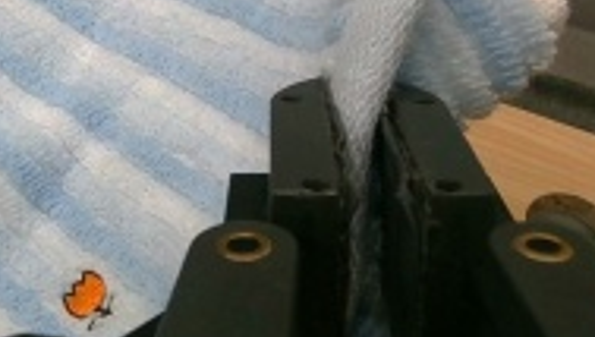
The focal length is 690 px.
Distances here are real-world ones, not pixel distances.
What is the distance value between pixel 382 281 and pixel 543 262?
0.030 metres

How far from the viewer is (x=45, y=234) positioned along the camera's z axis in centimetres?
12.1

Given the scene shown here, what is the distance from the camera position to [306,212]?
80 millimetres

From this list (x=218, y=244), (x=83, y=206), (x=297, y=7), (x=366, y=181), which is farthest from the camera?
(x=297, y=7)

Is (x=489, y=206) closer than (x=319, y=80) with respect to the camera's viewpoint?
Yes

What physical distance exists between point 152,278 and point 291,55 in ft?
0.185

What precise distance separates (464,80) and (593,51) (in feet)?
4.861

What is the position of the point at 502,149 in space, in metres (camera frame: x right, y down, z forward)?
(0.130, -0.013, 0.437)

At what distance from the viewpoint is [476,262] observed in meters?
0.075

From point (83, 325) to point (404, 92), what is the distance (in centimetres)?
6.2

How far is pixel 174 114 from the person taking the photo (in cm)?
13.9

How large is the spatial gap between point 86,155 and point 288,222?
67 mm

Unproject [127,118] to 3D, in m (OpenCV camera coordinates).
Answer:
(-0.035, -0.011, 0.140)

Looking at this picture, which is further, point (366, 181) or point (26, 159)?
point (26, 159)

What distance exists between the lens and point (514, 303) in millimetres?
64

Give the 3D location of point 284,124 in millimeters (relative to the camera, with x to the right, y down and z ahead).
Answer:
(-2, -6, 95)

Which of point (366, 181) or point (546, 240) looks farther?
point (366, 181)

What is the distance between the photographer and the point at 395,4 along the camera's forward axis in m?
0.105

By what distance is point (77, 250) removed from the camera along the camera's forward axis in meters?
0.119

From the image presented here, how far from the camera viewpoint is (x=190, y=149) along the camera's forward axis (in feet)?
0.431

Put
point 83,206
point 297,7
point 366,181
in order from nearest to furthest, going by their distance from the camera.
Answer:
point 366,181 → point 83,206 → point 297,7

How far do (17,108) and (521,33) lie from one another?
0.324ft

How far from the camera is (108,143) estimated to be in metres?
0.136
